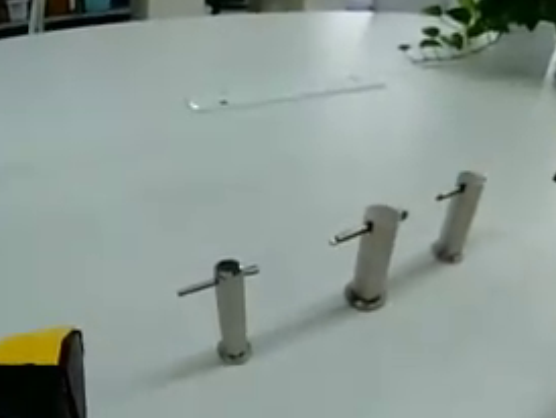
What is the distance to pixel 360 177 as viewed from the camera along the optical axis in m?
0.386

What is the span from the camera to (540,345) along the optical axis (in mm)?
223

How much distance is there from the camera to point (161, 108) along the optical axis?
0.495 m

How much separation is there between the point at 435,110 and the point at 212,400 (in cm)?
48.8

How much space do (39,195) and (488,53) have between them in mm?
1006

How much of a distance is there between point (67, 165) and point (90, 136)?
2.38 inches

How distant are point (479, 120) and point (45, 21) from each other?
4.536 meters

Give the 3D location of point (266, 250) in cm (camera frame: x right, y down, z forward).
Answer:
(-0.8, 2.9, 29.7)

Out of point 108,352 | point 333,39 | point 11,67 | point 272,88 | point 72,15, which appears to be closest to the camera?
point 108,352

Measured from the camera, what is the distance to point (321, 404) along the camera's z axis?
7.87 inches

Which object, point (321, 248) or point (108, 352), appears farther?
point (321, 248)

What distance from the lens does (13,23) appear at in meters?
3.744

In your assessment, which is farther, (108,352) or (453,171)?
(453,171)

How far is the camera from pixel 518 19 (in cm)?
68.1

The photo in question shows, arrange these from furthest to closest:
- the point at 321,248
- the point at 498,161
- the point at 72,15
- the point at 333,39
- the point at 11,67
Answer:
the point at 72,15 > the point at 333,39 > the point at 11,67 > the point at 498,161 > the point at 321,248

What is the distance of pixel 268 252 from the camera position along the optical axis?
0.296 m

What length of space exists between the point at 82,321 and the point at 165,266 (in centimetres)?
6.9

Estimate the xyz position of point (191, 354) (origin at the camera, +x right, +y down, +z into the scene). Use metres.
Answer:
(-0.047, 0.079, 0.222)

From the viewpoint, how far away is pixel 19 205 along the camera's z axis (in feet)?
1.027

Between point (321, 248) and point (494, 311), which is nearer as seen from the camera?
point (494, 311)

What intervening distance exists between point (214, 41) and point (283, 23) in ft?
0.931

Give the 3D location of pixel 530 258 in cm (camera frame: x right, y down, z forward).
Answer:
(19.5, 4.5, 29.4)

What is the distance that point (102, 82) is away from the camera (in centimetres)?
56.5
